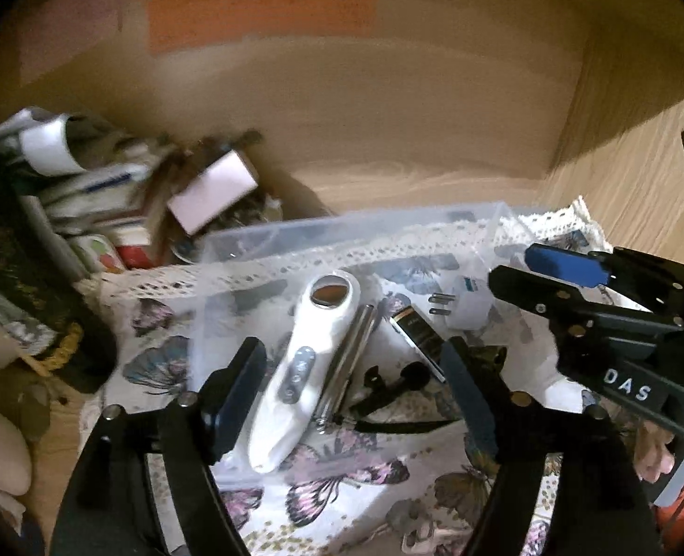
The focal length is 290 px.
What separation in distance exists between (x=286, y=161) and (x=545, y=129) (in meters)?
0.36

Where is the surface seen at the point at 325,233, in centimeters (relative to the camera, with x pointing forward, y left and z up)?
(21.8, 1.3, 3.4)

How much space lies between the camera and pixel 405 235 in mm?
281

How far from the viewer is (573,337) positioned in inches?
2.90

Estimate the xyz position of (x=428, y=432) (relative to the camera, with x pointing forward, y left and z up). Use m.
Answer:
(0.167, -0.057, -0.105)

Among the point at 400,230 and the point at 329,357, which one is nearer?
the point at 329,357

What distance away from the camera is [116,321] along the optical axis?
19.8cm

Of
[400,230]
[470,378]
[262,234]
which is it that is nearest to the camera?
[470,378]

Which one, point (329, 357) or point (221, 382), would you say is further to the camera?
point (329, 357)

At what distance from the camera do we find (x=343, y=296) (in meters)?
0.20

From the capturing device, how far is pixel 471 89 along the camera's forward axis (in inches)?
9.71

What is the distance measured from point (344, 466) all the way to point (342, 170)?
0.910 feet

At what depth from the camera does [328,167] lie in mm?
292

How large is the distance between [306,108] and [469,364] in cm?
25.5

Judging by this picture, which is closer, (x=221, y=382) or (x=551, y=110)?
(x=221, y=382)

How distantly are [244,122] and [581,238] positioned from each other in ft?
1.48

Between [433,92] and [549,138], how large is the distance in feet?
0.72

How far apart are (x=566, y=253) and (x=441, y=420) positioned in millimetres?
137

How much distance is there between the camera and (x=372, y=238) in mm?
258

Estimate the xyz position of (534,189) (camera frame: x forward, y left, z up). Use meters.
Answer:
(0.376, -0.314, 0.142)

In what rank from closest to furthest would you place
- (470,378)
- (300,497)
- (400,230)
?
(470,378) → (300,497) → (400,230)

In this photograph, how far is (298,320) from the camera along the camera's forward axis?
0.632 ft

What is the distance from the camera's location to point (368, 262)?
273 millimetres
